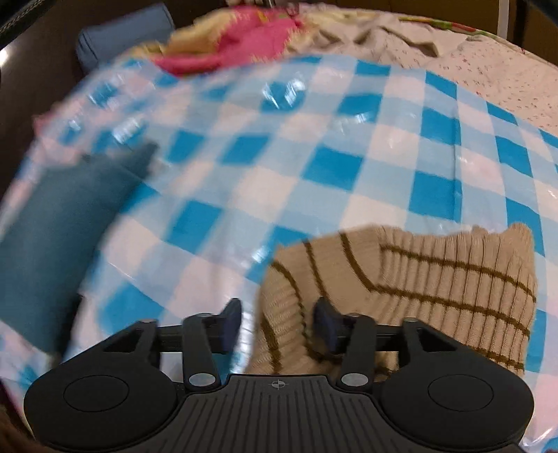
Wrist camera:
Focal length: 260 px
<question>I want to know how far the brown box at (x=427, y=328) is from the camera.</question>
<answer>no brown box visible</answer>
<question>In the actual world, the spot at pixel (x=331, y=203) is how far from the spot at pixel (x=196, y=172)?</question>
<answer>169 millimetres</answer>
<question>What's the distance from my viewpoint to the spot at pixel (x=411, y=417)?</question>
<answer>42 millimetres</answer>
